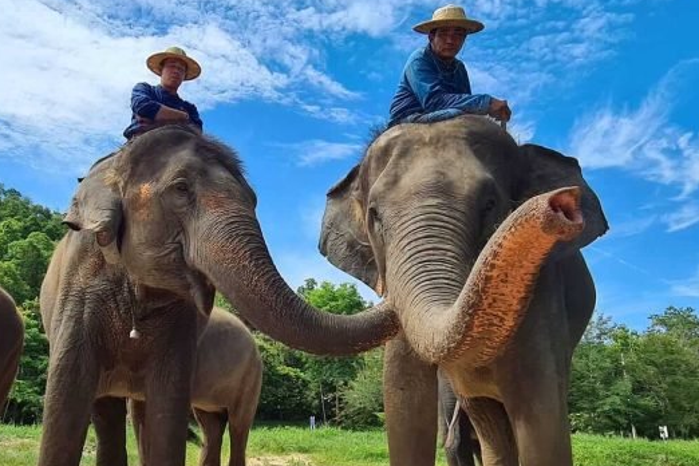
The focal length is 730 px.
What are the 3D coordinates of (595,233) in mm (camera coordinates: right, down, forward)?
(1715, 16, 5410)

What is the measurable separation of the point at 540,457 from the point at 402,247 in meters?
1.59

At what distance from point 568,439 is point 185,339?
2.97m

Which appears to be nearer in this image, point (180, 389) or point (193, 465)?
point (180, 389)

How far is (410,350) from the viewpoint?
514cm

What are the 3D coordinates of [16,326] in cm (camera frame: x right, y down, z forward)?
(-469, 131, 981)

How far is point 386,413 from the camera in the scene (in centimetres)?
522

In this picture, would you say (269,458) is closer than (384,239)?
No

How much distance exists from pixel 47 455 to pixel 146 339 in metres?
1.15

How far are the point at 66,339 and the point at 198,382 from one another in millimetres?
5456

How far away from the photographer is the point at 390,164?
5164 millimetres

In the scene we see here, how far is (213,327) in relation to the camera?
36.6 feet

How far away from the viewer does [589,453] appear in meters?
20.7

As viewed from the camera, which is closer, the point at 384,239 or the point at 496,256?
the point at 496,256

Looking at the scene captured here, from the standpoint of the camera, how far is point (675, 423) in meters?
57.0

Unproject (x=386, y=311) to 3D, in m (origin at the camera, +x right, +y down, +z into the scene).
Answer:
(0.21, 0.47, 4.39)

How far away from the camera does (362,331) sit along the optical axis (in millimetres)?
4244

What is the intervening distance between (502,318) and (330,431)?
2925cm

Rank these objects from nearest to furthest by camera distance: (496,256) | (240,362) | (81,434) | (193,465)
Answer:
(496,256), (81,434), (240,362), (193,465)

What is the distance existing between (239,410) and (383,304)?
24.6ft

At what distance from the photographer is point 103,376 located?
5822mm

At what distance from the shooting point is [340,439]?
25.9m

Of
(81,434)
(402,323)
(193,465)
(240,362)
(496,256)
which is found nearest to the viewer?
(496,256)
